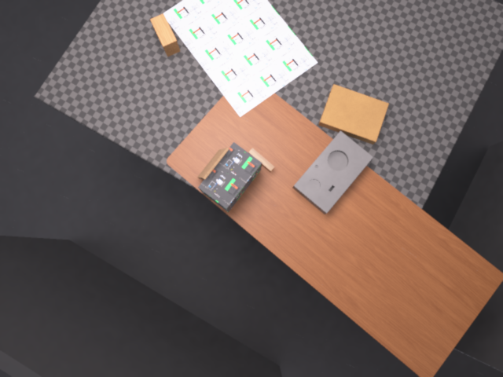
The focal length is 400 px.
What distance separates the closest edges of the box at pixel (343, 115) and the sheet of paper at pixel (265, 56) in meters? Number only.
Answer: 0.065
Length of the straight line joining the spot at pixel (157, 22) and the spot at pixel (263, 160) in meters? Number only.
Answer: 0.369
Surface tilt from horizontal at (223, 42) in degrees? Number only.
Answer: 0
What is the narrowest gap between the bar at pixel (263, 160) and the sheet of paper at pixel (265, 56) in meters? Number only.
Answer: 0.077
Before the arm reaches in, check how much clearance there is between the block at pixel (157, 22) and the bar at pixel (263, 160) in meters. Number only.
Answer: 0.274
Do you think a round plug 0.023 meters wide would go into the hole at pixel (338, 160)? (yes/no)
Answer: yes
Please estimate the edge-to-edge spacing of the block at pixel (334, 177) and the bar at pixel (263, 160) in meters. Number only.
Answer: 0.055
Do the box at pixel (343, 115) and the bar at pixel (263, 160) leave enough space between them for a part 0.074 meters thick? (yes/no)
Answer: yes
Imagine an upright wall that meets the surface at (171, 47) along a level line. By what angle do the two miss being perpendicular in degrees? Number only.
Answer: 89
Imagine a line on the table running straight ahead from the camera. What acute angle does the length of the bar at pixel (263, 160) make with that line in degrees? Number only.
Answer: 49
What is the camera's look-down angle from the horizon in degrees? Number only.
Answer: 81
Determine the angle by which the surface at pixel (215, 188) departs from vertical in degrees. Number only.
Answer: 90
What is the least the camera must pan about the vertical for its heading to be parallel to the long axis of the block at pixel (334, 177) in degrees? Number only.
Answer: 40
